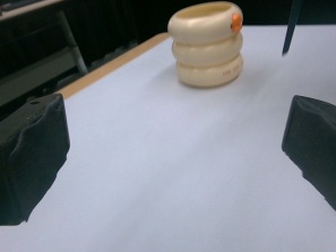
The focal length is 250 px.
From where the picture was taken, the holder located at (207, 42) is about 12.7in away.
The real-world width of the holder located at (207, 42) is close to 3.9in.
